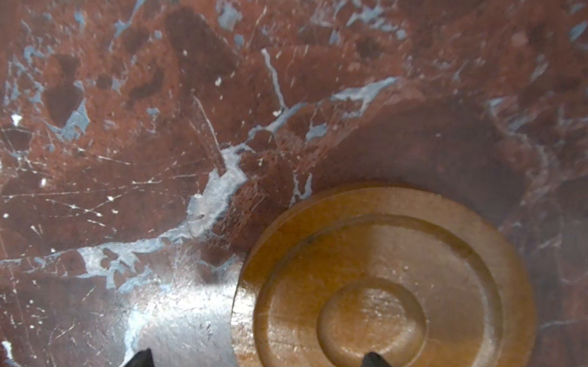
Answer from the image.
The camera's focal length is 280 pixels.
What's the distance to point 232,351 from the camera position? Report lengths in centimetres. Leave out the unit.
12.0

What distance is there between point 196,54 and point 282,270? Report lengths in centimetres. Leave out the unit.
8.1

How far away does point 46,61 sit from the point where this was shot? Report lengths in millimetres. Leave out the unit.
95

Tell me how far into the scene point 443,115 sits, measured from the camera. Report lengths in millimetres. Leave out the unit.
106

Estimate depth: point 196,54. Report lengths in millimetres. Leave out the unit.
98

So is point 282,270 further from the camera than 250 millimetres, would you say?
No

